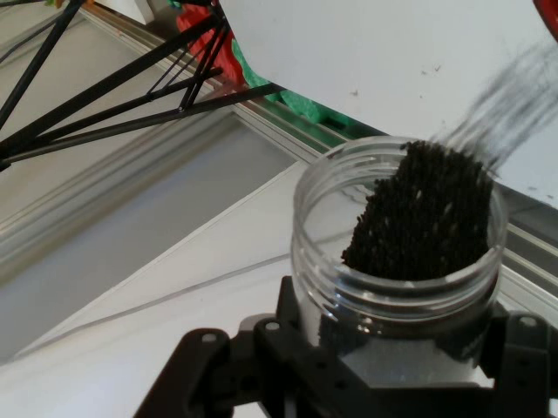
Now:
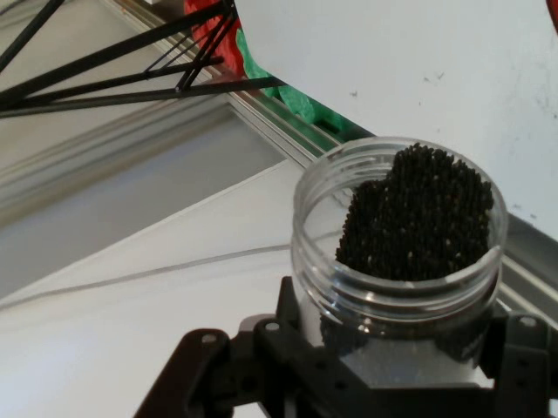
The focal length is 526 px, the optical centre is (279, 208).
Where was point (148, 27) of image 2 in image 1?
[147, 47]
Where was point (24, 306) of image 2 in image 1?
[62, 341]
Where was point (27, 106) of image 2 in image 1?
[39, 146]
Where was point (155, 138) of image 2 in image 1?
[167, 157]
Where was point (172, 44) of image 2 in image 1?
[172, 61]
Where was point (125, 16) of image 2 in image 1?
[123, 38]
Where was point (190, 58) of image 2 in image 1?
[191, 73]
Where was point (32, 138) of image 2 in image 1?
[49, 173]
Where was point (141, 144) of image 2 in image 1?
[154, 166]
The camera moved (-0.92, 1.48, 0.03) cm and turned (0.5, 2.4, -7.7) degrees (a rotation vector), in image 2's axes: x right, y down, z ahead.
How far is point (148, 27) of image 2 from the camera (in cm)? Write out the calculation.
Same point in image 1: (147, 47)
Lens distortion: small
Corrected for the turn = (147, 47) rotated by (-0.5, -2.4, 7.7) degrees = (147, 32)
Shift in y = 32 − 27 = 5 px, too small to triangulate
Estimated depth ≈ 157.8 cm
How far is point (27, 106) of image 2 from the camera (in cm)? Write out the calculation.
Same point in image 1: (39, 146)
Lens distortion: small
Corrected for the turn = (39, 146) rotated by (-0.5, -2.4, 7.7) degrees = (23, 116)
Shift in y = 116 − 106 = 10 px
Pixels from centre = 116 − 208 = -92 px
Depth = (focal length × move down − pixels from centre × move ahead) ÷ shift = (526 × 1.48 − (-92) × 0.03) ÷ 10 = (778.48 − (-2.76)) ÷ 10 = 781.24 ÷ 10 = 78.1 cm
